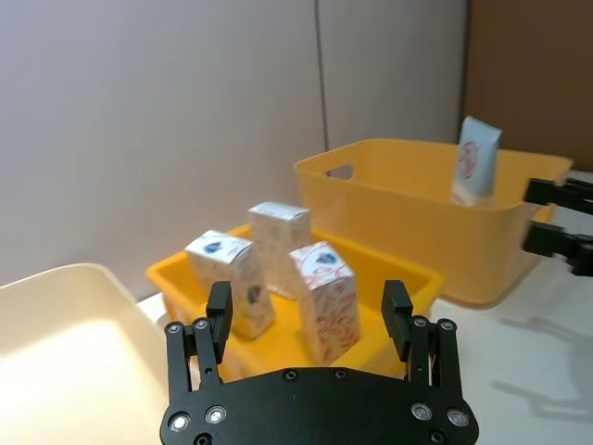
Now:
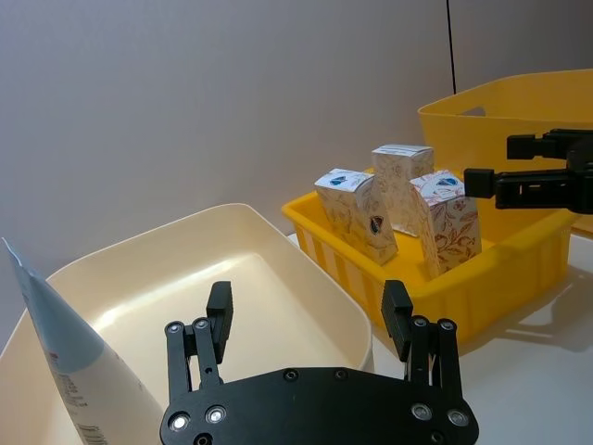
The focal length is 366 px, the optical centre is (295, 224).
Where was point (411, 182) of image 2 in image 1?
[291, 254]
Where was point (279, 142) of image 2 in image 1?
[145, 191]
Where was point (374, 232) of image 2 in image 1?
[252, 302]
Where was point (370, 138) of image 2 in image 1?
[246, 189]
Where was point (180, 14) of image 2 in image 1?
[14, 30]
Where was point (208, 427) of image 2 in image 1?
on the gripper
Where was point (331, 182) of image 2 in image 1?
[205, 248]
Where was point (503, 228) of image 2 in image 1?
[375, 294]
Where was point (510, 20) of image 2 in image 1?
[372, 89]
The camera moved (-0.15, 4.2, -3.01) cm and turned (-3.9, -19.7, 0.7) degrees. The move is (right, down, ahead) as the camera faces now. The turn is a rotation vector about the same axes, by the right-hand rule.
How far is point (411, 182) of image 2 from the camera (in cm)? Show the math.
Match in image 1: (291, 254)
Lens distortion: small
Without the rotation = (291, 254) rotated by (3.9, 19.7, -0.7) degrees = (422, 229)
Disparity in y = 229 - 182 = 47 px
Pixels from centre = 229 - 224 = 5 px
Depth = (focal length × move down - pixels from centre × move ahead) / disparity = (366 × 4.2 - 5 × (-3.01)) / 47 = (1537.2 - (-15.05)) / 47 = 1552.25 / 47 = 33.0 cm
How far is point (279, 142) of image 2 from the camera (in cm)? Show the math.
Match in image 1: (145, 191)
Lens distortion: small
Without the rotation = (145, 191) rotated by (3.9, 19.7, -0.7) degrees = (277, 170)
Disparity in y = 170 - 142 = 28 px
Pixels from centre = 170 - 224 = -54 px
Depth = (focal length × move down - pixels from centre × move ahead) / disparity = (366 × 4.2 - (-54) × (-3.01)) / 28 = (1537.2 - 162.54) / 28 = 1374.66 / 28 = 49.1 cm
